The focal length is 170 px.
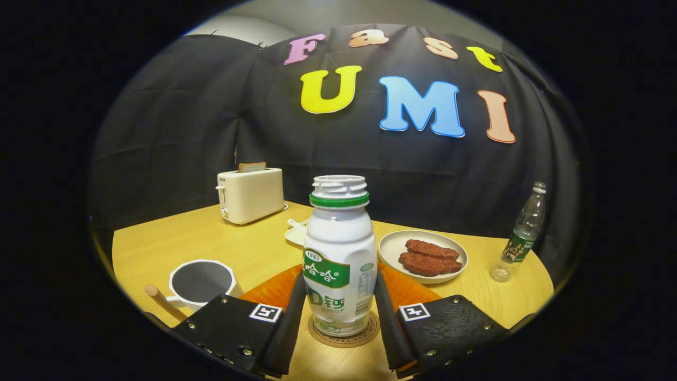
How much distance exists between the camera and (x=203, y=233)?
0.365m

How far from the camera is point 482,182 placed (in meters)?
0.501

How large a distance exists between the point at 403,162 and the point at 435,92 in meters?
0.368

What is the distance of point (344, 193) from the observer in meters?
0.097

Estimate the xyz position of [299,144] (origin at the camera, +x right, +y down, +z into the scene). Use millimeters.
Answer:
(-204, -289, 774)

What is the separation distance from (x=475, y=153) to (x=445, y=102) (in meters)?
0.252

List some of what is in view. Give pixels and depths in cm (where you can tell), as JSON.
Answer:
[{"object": "pale plate", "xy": [394, 247], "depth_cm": 34.1}, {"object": "small clear water bottle", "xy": [523, 230]}, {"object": "white cup", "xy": [200, 282]}, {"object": "cream toaster", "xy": [249, 194], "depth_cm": 49.1}, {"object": "orange mat", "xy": [272, 290], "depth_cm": 9.1}, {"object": "wooden table", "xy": [254, 248], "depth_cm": 33.9}]

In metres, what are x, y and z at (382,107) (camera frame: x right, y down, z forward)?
(0.157, -0.405, 0.588)

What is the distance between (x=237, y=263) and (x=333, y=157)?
0.585 metres

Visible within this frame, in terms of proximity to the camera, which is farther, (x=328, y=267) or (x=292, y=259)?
(x=292, y=259)

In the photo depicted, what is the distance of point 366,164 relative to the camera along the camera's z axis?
0.666 metres

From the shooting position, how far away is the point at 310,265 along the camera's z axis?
0.101 meters

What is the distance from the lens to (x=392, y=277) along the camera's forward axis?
111mm

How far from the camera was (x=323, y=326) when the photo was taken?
0.372ft

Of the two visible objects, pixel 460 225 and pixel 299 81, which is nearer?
pixel 460 225

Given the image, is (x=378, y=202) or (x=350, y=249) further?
(x=378, y=202)

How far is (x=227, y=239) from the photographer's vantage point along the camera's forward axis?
1.188ft

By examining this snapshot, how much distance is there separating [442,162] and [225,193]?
0.755m
